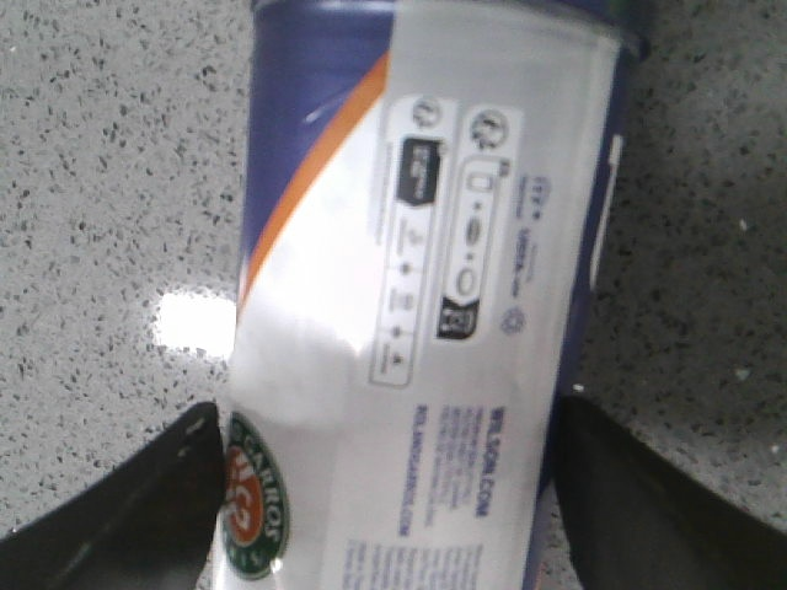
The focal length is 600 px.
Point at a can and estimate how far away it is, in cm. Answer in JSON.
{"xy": [435, 140], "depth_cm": 8.6}
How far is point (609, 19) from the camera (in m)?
0.093
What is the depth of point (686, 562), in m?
0.072
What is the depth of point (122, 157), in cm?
17.2
